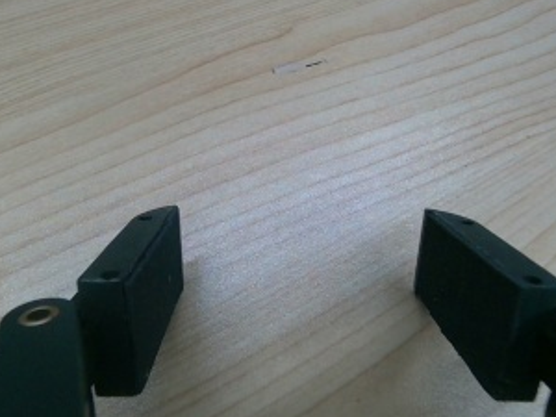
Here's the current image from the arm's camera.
<question>Let me check the distance from the surface at (x=375, y=288) to the surface at (x=158, y=134).</question>
<answer>83 mm</answer>
<question>I'd like the distance from the camera to the surface at (x=113, y=317).</question>
<answer>64 mm</answer>
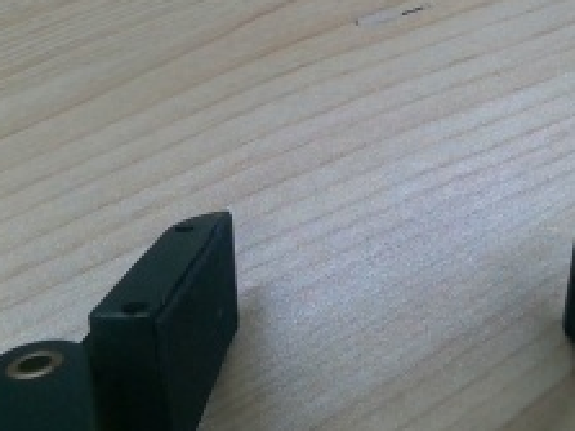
<question>Let me check the distance from the surface at (x=529, y=207) to the surface at (x=292, y=313).</question>
<answer>55 mm</answer>
<question>I'd like the distance from the camera to the surface at (x=506, y=138).</question>
<answer>126 mm</answer>
